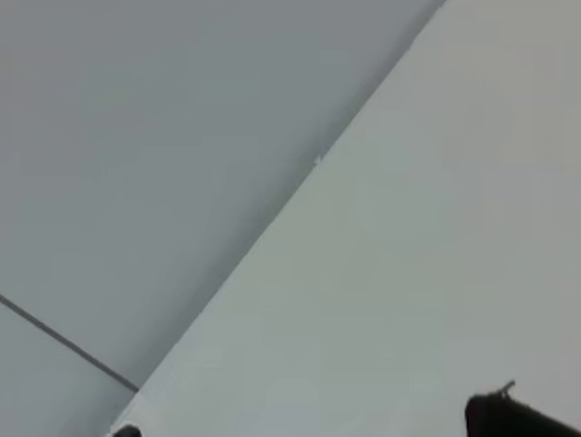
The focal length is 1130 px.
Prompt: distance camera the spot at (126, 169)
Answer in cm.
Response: approximately 70.4 cm

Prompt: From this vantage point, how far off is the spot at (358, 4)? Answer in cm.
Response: approximately 75.2 cm

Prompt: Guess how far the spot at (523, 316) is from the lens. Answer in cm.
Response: approximately 55.1 cm

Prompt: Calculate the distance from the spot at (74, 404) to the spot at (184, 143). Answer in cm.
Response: approximately 18.6 cm

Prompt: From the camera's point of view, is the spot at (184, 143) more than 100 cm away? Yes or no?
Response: no

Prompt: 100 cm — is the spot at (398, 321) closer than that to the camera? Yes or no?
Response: yes

